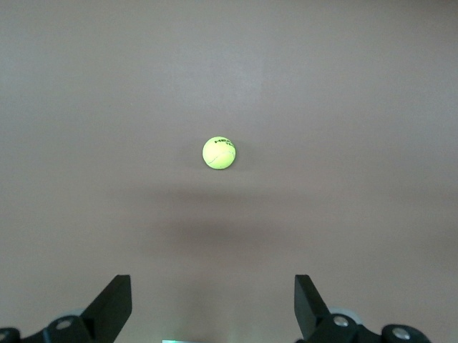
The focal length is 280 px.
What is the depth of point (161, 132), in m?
0.59
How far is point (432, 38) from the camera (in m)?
0.55
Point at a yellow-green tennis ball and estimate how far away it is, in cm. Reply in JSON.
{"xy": [218, 153], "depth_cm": 53.8}
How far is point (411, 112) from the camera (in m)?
0.58
